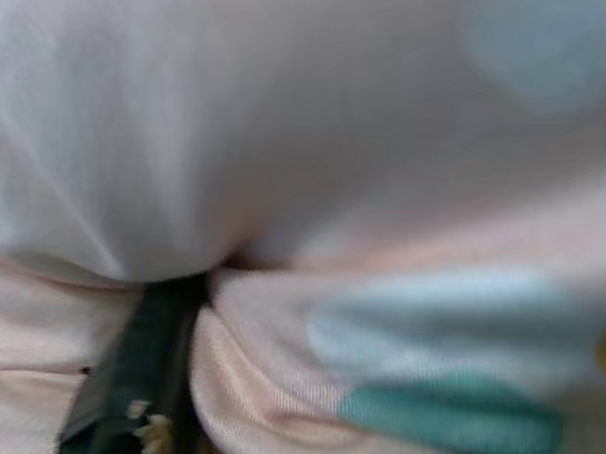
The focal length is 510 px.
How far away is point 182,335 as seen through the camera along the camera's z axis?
0.244 ft

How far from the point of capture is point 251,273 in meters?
0.074

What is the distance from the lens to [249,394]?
71mm

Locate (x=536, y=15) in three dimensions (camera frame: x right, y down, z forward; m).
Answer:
(0.031, -0.028, 0.069)

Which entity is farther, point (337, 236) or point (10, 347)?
point (10, 347)

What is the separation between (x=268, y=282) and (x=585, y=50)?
0.174 ft

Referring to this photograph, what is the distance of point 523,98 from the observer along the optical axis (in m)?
0.075

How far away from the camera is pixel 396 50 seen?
2.90 inches

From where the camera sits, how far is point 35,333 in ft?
0.295

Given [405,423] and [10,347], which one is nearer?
[405,423]

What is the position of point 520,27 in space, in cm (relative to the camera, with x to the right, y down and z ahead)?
(2.9, -2.7, 7.0)

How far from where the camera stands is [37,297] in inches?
3.41

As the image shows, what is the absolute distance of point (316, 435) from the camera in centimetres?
6.6

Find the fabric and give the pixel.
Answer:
[296,171]

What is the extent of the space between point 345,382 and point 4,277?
0.060 metres

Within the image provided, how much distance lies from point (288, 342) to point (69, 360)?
45 millimetres

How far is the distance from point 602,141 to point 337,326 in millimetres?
48

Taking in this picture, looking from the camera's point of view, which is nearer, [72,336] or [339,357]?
[339,357]
